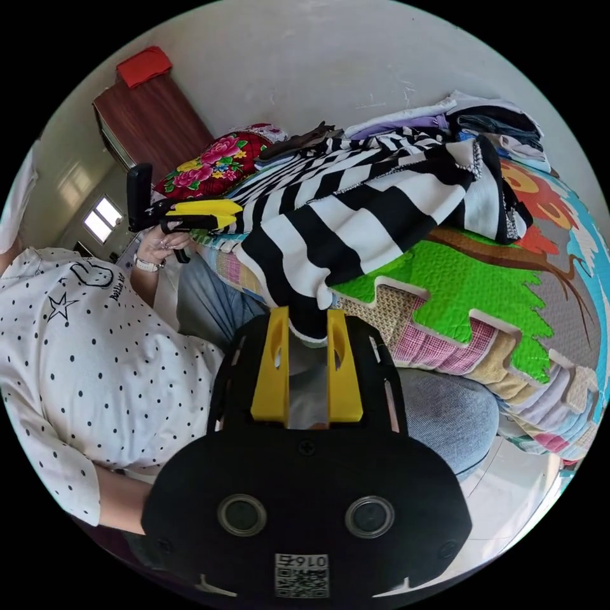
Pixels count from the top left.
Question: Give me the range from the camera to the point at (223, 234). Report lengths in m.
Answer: It's 0.429m away.

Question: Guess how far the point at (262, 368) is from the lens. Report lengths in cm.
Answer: Approximately 7.6cm.

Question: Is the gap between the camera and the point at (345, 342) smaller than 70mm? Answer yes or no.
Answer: No

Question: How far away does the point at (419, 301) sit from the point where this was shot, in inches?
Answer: Looks like 5.9in.

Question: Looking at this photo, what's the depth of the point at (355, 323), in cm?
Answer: I'd estimate 10.0cm.

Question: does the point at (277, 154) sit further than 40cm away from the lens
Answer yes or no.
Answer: Yes

